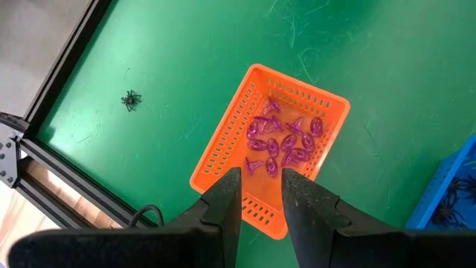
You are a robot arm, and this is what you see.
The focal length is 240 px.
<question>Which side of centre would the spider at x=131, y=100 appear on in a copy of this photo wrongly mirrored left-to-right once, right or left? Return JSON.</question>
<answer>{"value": "right"}</answer>
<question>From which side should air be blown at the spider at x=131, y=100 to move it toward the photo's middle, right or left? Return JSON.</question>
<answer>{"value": "left"}</answer>
